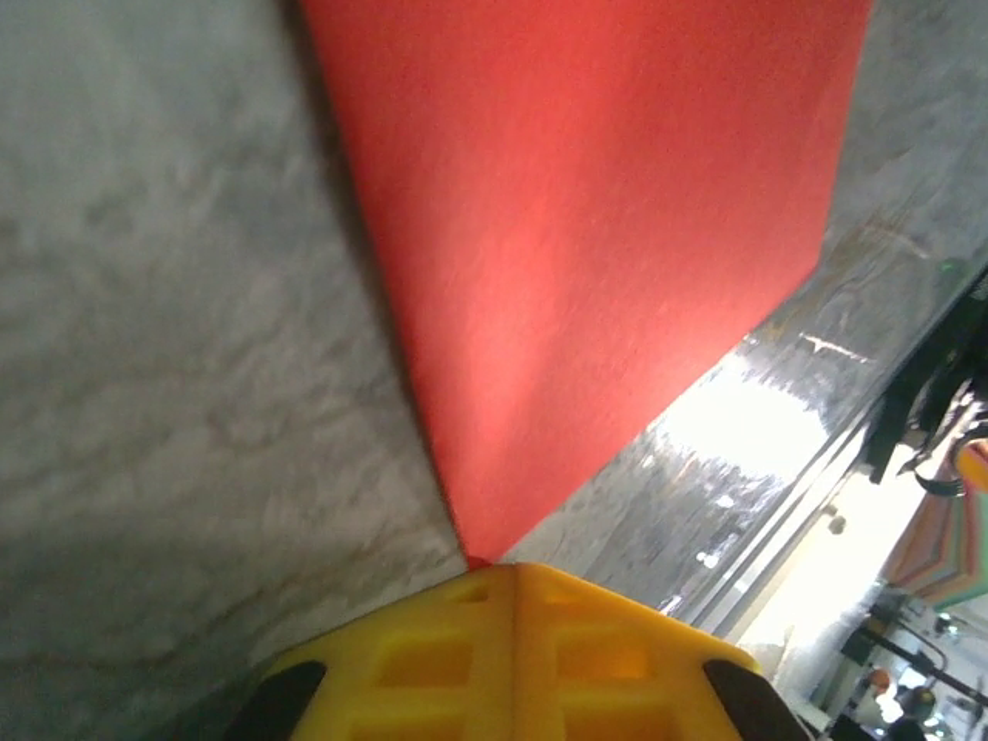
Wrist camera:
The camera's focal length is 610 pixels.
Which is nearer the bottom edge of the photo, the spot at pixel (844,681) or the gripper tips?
the spot at pixel (844,681)
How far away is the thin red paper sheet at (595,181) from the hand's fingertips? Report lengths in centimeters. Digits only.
6.2
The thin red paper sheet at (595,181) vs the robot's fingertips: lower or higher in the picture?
higher
